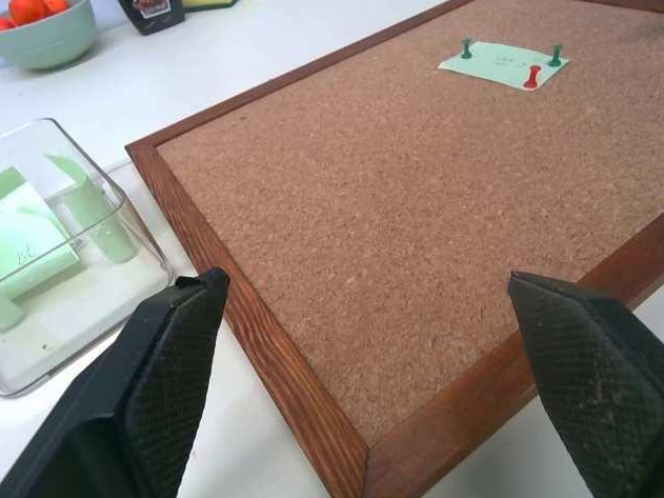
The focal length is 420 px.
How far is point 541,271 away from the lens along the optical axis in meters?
0.167

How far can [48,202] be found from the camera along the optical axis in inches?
9.45

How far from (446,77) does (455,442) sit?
0.817 feet

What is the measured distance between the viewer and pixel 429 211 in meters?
0.202

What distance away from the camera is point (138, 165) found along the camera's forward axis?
282 millimetres

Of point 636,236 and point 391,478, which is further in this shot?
point 636,236

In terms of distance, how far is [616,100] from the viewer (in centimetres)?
23.7

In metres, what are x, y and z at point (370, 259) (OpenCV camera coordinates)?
(0.018, 0.005, 0.188)

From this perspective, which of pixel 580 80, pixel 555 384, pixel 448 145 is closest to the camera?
pixel 555 384

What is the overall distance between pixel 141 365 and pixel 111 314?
159 mm

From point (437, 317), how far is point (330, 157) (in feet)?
0.417

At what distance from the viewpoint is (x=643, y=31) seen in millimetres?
288

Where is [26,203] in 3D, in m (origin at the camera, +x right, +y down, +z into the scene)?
(-0.182, -0.027, 0.245)

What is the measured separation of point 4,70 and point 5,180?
1.321 feet

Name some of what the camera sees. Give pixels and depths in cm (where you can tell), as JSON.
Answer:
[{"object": "cork board", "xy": [418, 227], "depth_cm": 19.6}, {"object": "white worktop", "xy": [261, 58]}]

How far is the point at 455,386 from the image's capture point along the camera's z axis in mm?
142

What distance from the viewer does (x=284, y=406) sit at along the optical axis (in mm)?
147

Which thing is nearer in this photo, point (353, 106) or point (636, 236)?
point (636, 236)
